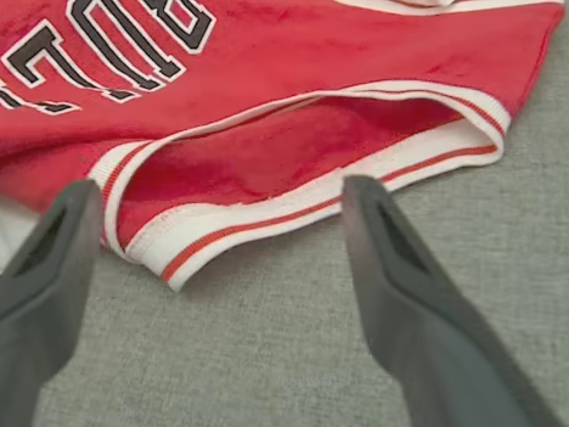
Check whether pixel (406, 43) lies at a greater depth than pixel (522, 158).
Yep

Tell me the distance between the camera and pixel (440, 153). (Unit: centimetres)
21.5

As seen in the photo, which lies farther from the camera: pixel (467, 383) or pixel (384, 37)?
pixel (384, 37)

How far is pixel (168, 325) from me, looking through this camera? (Unit: centimetres)
19.6

Find the depth of pixel (370, 131). (Unit: centimetres)
22.4

Measure the straight-line distance from pixel (406, 43) to pixel (370, 131). (Unit: centimetres)
5.2

How long would a straight line from pixel (168, 325) to pixel (522, 158) be? (Unit: centimetres)
12.8

